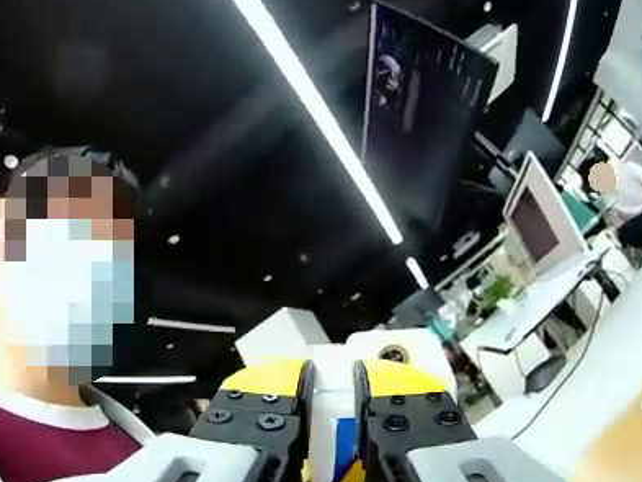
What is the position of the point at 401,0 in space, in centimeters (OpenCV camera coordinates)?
(67.9, -204.0, 237.2)

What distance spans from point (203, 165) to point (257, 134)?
1.778ft

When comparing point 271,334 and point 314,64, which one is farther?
point 271,334

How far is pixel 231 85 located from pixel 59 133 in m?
1.39

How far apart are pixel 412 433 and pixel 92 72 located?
254.9 cm

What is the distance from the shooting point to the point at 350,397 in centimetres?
10.8

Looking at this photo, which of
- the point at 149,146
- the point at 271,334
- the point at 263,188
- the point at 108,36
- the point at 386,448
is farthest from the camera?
the point at 271,334

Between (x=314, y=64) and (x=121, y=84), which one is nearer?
(x=121, y=84)

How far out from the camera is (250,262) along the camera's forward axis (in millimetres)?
4132

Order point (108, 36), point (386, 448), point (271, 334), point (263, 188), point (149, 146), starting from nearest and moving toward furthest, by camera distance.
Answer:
point (386, 448)
point (108, 36)
point (149, 146)
point (263, 188)
point (271, 334)

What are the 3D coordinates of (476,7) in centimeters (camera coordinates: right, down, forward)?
(157.7, -233.6, 264.5)

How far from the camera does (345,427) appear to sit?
0.10m

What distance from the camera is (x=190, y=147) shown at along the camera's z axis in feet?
8.62

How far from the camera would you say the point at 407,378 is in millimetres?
96

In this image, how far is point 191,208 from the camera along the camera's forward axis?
3.12 metres

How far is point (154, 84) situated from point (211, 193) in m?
1.23

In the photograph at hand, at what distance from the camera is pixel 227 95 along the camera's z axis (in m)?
2.41

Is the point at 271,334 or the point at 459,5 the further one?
the point at 271,334

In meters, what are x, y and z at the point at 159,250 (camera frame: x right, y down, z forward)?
(-1.688, 0.133, 3.335)

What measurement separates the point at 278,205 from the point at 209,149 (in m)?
1.06

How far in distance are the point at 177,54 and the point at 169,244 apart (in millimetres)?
1974

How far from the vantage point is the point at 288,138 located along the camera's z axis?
2958mm

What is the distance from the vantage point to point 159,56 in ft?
6.28
